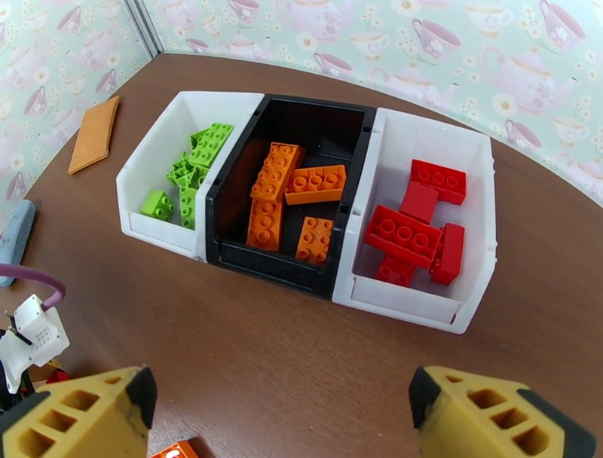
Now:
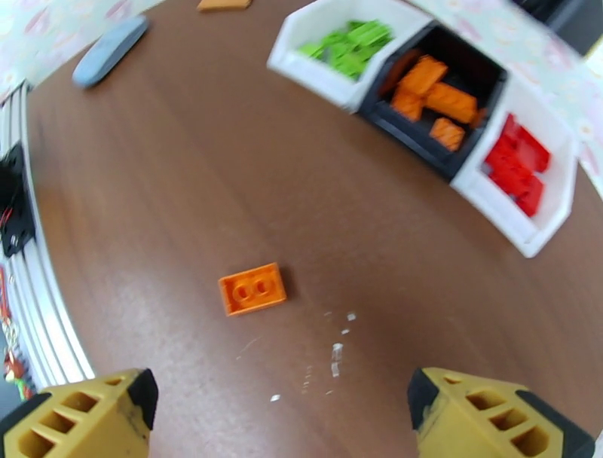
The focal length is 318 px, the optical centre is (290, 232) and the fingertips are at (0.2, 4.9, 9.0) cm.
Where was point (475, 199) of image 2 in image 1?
[365, 307]
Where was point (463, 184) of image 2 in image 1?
[343, 299]
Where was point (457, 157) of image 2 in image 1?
[323, 273]
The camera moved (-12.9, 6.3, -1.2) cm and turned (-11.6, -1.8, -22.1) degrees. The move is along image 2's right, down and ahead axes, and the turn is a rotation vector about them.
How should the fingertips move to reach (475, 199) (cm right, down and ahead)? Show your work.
Same point in image 1: (365, 307)
Lens distortion: too large to triangulate
Estimated depth ~ 26.8 cm
Right of the camera ~ 18.2 cm
Down from the camera ~ -3.2 cm
From the fingertips = (right, down, depth) - fingertips = (18.2, -3.2, 26.8) - (0.2, 4.9, 9.0) = (18.0, -8.1, 17.8) cm
Is that point where the fingertips would close? no
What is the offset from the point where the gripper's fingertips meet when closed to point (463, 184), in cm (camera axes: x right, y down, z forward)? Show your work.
Same point in image 1: (343, 299)
Lens distortion: too large to triangulate
Estimated depth ~ 26.8 cm
Right of the camera ~ 16.7 cm
Down from the camera ~ -4.6 cm
From the fingertips = (right, down, depth) - fingertips = (16.7, -4.6, 26.8) - (0.2, 4.9, 9.0) = (16.5, -9.5, 17.8) cm
Is that point where the fingertips would close? no
